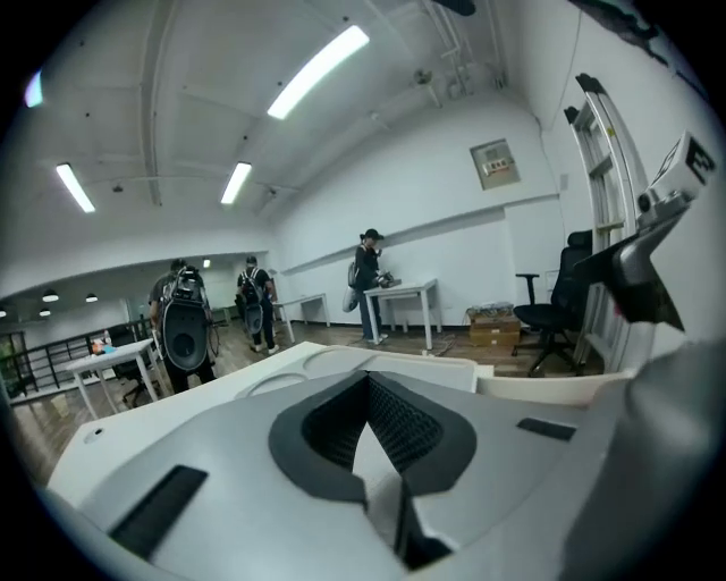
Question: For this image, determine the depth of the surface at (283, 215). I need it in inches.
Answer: Approximately 151.8 inches

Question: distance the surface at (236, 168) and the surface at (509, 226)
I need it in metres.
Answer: Approximately 3.601 metres

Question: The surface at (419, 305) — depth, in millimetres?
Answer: Approximately 2450 millimetres

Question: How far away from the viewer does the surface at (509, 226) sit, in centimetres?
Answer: Approximately 155.5 centimetres

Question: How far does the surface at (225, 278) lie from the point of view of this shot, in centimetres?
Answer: Approximately 499.3 centimetres

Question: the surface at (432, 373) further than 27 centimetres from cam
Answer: No

